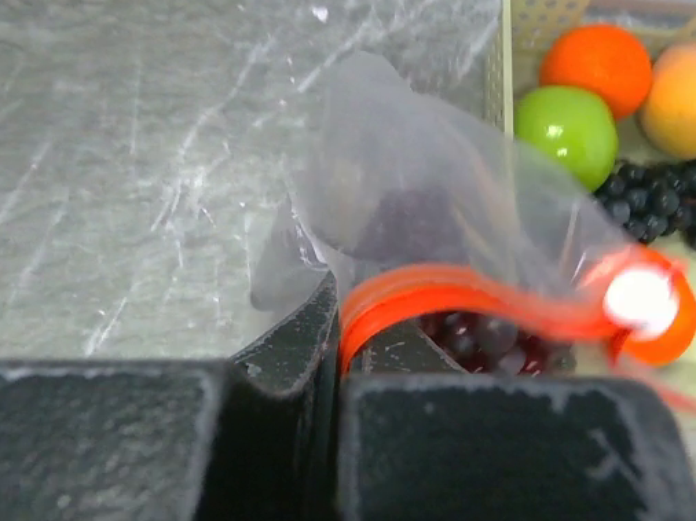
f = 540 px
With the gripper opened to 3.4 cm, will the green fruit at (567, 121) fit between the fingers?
no
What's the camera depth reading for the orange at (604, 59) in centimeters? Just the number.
36.6
